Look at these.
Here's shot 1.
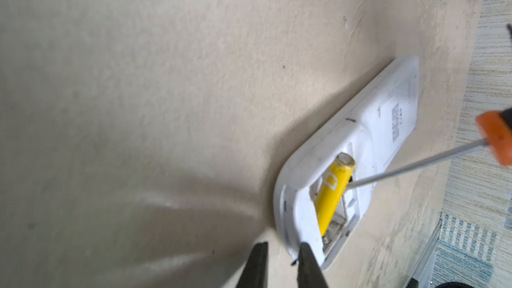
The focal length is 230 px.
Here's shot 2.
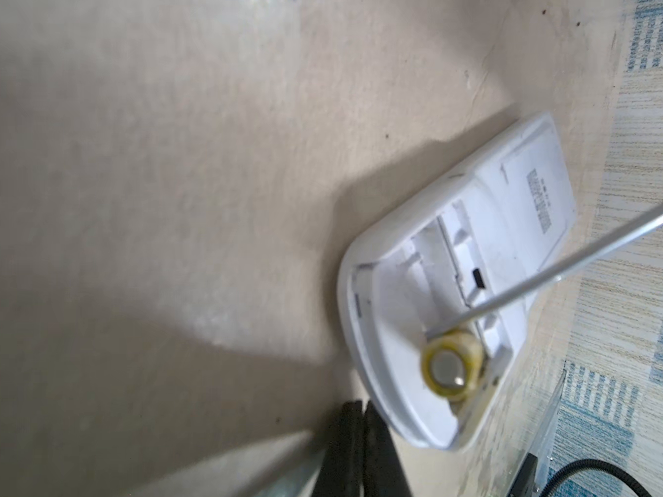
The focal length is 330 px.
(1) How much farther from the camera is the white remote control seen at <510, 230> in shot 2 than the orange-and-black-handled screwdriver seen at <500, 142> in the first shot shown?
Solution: 3.7 centimeters
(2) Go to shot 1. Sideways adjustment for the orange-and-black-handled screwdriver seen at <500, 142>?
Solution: right by 7.6 centimeters
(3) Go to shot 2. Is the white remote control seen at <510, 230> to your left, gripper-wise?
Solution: no
